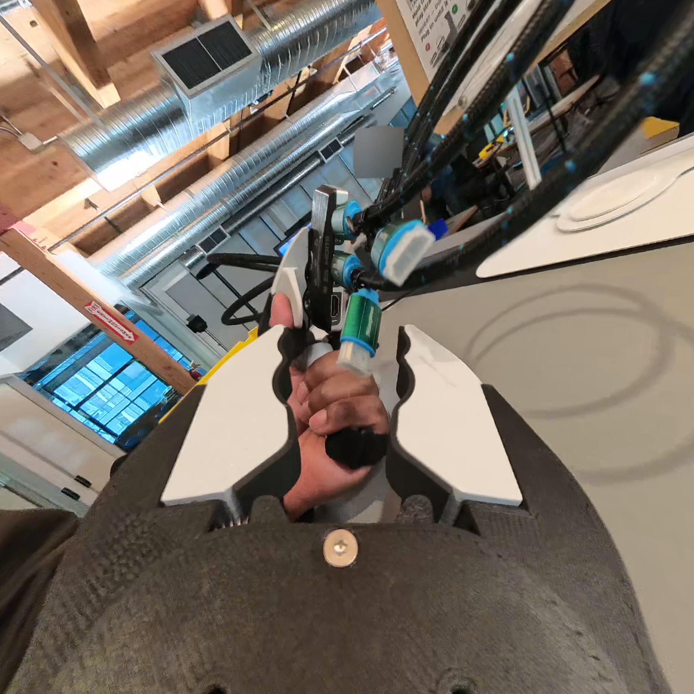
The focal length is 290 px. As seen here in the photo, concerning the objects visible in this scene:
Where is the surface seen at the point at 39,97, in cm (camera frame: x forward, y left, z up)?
(225.2, 237.5, 193.3)

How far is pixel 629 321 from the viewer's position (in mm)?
174

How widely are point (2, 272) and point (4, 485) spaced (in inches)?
90.27

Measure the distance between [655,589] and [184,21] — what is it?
4169mm

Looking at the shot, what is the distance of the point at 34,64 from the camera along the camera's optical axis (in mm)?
2058

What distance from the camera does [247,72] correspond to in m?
2.241

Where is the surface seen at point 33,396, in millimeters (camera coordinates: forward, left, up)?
(3343, 3604, -566)

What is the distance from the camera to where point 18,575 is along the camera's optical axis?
0.226m

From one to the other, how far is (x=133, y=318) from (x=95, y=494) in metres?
3.001

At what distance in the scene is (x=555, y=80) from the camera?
4.199 meters

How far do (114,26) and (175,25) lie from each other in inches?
22.02

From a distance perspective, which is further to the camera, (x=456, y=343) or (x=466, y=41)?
(x=456, y=343)

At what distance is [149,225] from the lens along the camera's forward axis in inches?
159.91

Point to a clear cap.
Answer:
[356,357]

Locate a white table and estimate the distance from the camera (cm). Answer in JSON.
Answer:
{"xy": [563, 338], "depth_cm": 19.8}

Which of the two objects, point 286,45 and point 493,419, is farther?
point 286,45

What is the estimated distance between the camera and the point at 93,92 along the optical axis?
219.0 centimetres

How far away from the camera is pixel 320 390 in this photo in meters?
0.185

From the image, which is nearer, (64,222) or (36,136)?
(36,136)
